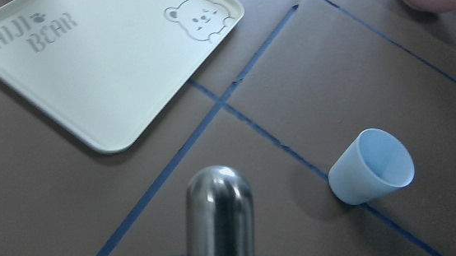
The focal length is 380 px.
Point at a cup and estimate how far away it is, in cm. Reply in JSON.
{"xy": [374, 166], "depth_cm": 48.0}
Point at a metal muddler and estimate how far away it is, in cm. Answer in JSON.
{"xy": [221, 238], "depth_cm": 13.7}
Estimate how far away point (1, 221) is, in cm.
36.9
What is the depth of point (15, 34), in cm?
50.2
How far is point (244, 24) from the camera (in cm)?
64.0
